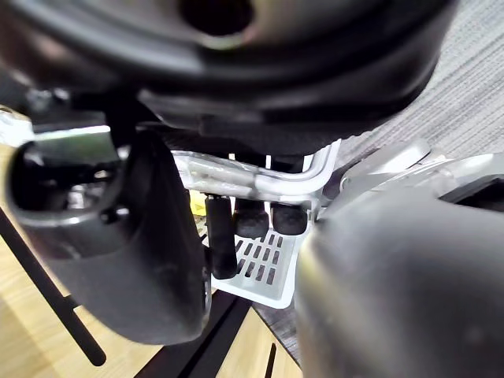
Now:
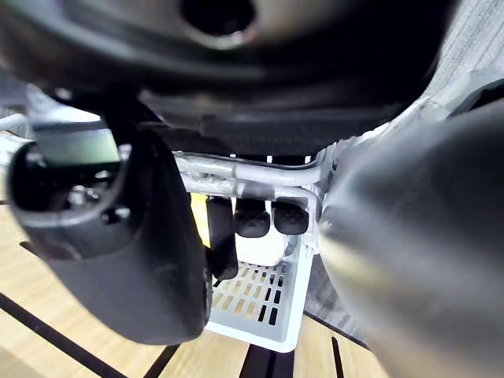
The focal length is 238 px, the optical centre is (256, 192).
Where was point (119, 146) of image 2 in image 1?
moved
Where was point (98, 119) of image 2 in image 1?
moved
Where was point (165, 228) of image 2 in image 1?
on the gripper
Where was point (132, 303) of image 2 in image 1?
on the gripper
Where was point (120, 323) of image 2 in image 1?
on the gripper
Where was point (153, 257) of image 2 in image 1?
on the gripper
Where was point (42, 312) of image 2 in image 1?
out of view
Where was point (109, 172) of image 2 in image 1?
on the gripper
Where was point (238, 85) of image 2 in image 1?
on the gripper
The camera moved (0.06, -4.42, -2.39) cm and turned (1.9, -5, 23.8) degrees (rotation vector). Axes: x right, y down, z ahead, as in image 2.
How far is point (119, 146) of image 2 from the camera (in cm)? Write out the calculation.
Same point in image 1: it moved, so can't triangulate
Depth ≈ 4.6 cm
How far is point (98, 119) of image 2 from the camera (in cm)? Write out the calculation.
Same point in image 1: it moved, so can't triangulate
Depth ≈ 4.5 cm
